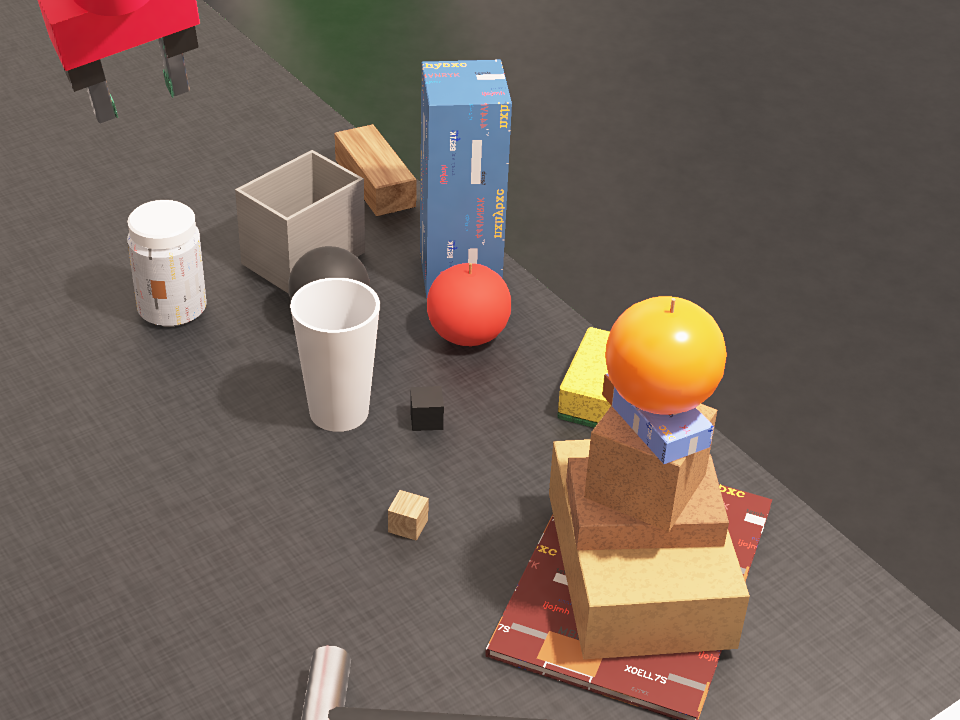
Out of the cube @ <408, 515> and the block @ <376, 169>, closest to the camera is the cube.
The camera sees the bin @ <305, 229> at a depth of 4.4 ft.
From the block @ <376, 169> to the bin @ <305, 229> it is 0.5 ft.
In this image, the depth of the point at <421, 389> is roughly 4.0 ft.
